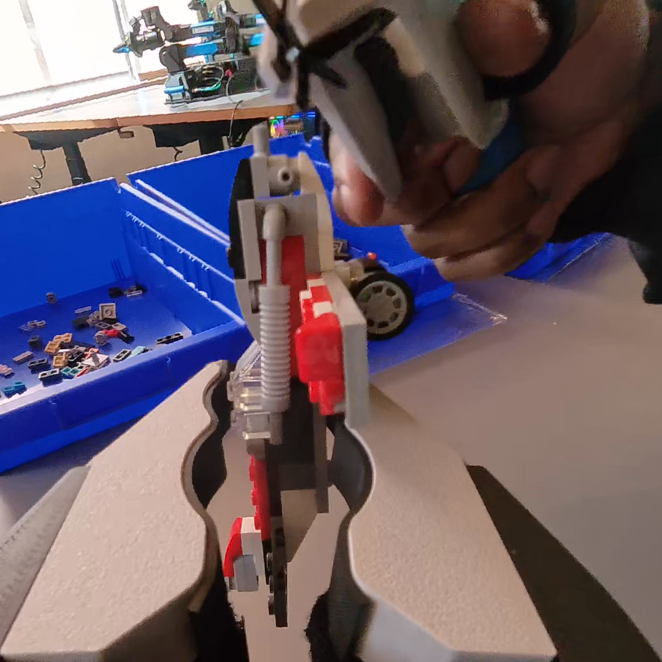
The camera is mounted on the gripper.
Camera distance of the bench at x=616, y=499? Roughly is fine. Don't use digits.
twenty-seven centimetres
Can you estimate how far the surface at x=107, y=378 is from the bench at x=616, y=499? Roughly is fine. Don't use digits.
thirty centimetres
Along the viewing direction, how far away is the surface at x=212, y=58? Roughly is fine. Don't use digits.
two hundred twenty-seven centimetres
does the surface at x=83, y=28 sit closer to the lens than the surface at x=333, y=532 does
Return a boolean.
false
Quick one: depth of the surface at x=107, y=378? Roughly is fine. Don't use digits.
thirty centimetres
